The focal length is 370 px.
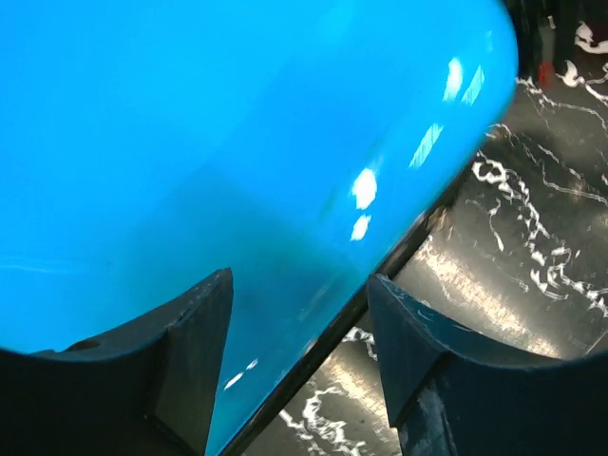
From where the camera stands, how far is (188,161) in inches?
7.05

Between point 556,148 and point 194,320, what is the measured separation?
401 mm

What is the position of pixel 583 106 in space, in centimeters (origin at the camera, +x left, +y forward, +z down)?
(-27.8, 36.5, -12.4)

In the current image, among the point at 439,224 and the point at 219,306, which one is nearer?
the point at 219,306

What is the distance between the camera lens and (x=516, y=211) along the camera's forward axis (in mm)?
363

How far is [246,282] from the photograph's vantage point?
168 mm

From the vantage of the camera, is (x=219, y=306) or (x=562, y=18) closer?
(x=219, y=306)

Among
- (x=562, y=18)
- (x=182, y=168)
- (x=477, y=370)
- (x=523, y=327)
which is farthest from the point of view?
(x=523, y=327)

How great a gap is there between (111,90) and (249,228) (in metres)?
0.10

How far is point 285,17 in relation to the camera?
17.5cm

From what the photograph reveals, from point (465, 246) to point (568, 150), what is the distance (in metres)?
0.14

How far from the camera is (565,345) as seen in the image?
34.5 cm

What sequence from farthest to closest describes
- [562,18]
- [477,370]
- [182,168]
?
[562,18]
[182,168]
[477,370]

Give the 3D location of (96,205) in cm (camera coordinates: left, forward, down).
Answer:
(10.5, 18.4, -1.3)

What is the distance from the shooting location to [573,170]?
1.182 ft

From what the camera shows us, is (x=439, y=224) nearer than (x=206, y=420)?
No

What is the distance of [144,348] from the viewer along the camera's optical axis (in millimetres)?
69

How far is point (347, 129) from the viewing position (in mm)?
168

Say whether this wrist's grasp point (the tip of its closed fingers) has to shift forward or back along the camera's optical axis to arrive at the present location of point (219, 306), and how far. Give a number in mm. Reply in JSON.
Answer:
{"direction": "back", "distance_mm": 24}

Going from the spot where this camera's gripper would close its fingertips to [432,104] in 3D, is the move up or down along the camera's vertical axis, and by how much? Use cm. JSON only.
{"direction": "up", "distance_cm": 7.7}

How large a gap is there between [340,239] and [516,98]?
321mm

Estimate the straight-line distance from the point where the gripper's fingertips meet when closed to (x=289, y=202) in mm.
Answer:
38

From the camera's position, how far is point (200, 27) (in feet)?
0.59

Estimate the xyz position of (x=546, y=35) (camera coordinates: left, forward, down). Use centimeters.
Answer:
(-14.2, 21.6, -11.6)

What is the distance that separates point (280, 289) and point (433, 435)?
0.322 ft

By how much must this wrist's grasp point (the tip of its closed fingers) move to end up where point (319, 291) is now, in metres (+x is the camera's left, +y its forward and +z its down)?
(-0.008, 0.016, 0.007)

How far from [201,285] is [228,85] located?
0.11 m
